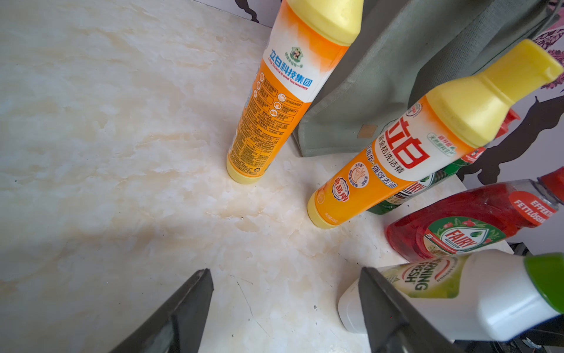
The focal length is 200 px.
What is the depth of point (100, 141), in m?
0.208
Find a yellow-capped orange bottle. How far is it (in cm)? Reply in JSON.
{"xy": [453, 121], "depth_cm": 13.6}
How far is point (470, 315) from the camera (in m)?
0.128
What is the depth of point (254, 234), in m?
0.232
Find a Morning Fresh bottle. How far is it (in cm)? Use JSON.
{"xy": [484, 294], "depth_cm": 12.8}
